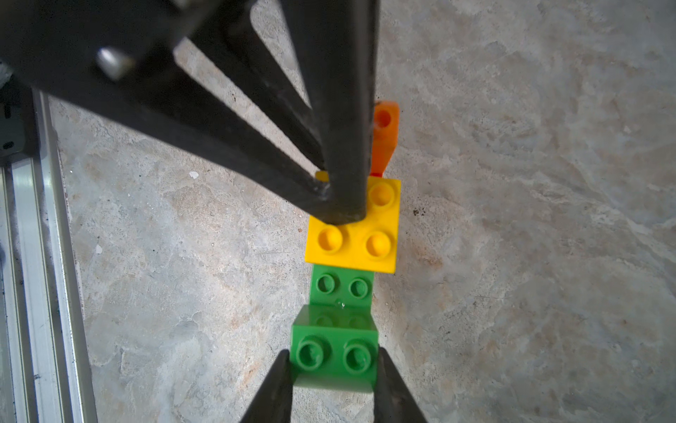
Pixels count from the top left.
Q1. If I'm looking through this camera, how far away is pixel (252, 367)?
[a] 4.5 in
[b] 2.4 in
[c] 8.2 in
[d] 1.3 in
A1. [c] 8.2 in

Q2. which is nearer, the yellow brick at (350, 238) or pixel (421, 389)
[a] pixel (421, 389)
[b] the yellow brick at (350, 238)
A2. [b] the yellow brick at (350, 238)

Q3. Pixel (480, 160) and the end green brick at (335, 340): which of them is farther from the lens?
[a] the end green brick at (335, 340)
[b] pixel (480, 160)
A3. [b] pixel (480, 160)

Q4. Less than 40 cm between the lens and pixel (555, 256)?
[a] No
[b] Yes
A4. [b] Yes

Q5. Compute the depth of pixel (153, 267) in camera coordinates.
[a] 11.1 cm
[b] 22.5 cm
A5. [b] 22.5 cm

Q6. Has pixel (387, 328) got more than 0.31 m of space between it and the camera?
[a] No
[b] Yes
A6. [a] No

